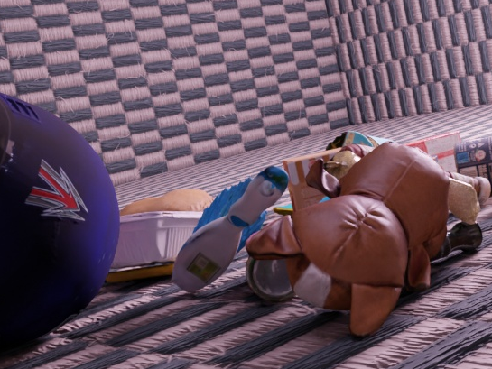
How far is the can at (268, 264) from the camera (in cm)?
82.9
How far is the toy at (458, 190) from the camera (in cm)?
80.6
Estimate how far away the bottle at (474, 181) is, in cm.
102.3
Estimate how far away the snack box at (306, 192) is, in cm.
121.8
